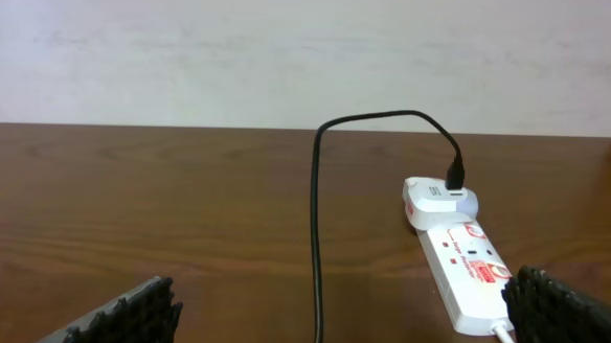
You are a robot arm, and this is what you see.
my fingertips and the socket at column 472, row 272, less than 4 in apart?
nope
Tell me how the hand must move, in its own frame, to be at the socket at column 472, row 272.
4.8 in to the right, 4.9 in down and 6.5 in forward
